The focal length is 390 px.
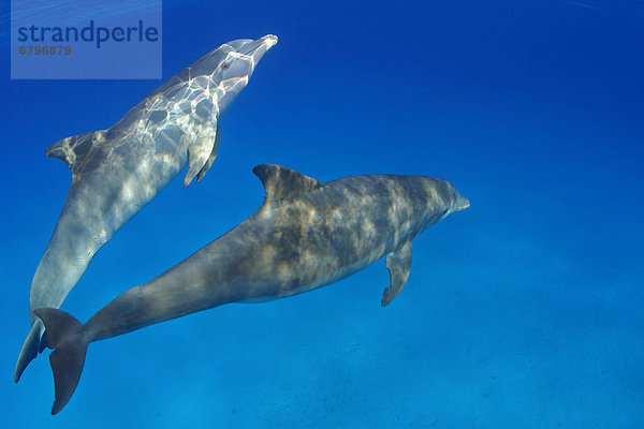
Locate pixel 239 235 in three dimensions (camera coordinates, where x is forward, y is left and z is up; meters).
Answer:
(4.82, 1.01, -0.26)

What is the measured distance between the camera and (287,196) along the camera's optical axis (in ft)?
17.3

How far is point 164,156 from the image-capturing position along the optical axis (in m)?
7.23

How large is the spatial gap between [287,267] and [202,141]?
148 inches

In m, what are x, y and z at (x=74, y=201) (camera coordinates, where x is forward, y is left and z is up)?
(6.18, 3.88, 0.21)

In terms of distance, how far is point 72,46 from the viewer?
25.4 metres

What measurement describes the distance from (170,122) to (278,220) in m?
3.71

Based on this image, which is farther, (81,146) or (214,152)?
(214,152)

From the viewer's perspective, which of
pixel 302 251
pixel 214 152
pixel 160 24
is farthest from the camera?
pixel 160 24

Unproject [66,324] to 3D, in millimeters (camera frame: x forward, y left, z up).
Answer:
(4133, 2685, -1154)

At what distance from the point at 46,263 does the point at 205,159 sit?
3.04 m

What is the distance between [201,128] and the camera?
772 centimetres

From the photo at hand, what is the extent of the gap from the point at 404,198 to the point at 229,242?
3159 mm

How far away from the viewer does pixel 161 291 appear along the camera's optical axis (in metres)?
4.20

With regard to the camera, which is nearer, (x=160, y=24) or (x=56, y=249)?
(x=56, y=249)

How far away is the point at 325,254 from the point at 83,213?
12.7 ft

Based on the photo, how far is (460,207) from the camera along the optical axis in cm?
813

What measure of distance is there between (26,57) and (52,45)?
2.62 metres

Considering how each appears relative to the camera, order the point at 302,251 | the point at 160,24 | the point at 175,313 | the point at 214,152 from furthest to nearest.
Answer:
the point at 160,24 > the point at 214,152 > the point at 302,251 > the point at 175,313

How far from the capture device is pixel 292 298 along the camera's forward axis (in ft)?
28.7

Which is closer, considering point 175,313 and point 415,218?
point 175,313

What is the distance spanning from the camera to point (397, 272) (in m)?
6.78

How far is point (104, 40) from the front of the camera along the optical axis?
24844mm
